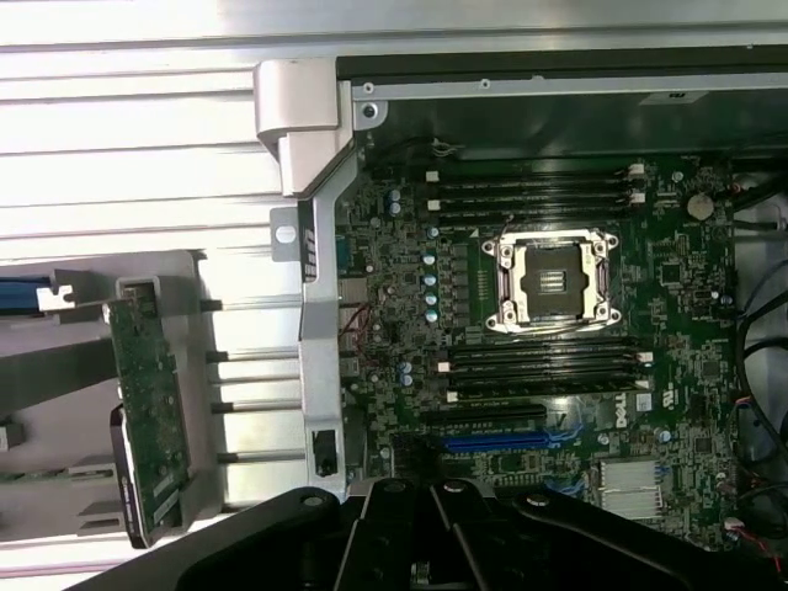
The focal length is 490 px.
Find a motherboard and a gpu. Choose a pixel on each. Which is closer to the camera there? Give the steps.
Motherboard: at (554, 369), depth ≈ 35.9 cm
Gpu: at (148, 406), depth ≈ 31.1 cm
Depths: 31.1 < 35.9
Closer: gpu
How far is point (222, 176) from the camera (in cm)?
36.9
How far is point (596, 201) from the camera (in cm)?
35.5
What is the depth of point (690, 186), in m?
0.361
